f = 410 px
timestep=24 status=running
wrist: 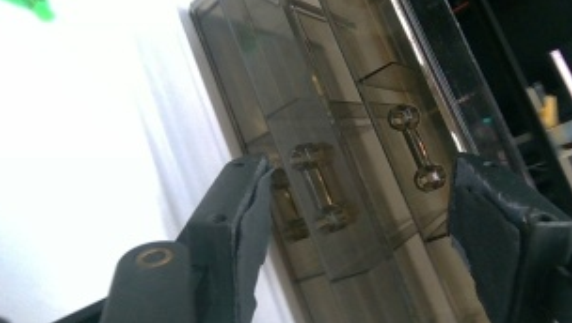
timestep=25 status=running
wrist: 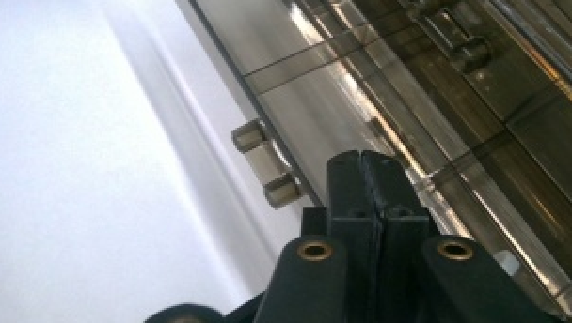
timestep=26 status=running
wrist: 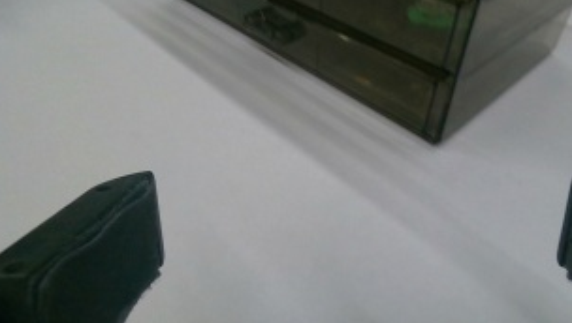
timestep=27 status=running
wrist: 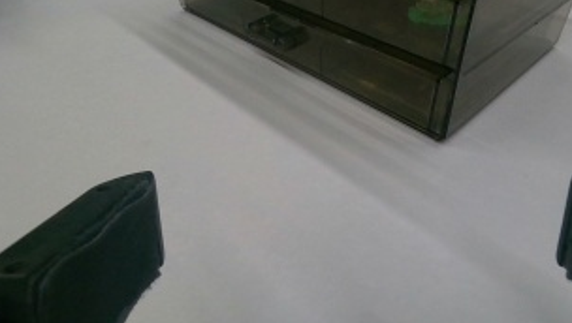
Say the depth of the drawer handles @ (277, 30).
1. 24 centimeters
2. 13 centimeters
1
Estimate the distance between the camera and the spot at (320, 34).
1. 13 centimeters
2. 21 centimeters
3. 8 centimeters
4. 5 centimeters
2
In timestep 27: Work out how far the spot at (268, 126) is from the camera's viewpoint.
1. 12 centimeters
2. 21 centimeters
2
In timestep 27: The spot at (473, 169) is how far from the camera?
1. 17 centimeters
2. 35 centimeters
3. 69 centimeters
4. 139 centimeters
1
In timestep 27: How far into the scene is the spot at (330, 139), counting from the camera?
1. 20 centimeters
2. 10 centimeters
1
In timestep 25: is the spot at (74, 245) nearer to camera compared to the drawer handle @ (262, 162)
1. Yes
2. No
2
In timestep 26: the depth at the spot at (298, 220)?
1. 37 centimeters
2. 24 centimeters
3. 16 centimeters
3
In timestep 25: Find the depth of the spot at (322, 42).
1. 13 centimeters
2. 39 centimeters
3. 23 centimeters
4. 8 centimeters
3
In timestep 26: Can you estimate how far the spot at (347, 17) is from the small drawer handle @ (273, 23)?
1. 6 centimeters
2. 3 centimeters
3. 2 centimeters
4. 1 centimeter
1
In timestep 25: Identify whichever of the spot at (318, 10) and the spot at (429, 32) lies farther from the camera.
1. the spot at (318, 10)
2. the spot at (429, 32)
1
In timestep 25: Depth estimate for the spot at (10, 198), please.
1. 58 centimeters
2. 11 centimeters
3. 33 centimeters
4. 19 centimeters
4
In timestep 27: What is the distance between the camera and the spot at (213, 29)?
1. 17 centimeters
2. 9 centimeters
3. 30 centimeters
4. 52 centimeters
3
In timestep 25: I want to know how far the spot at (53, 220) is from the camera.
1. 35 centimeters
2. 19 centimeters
2
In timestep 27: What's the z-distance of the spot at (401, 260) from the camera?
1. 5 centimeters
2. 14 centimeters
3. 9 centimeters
2
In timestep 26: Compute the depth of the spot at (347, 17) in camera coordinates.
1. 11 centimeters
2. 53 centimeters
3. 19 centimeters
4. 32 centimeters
3
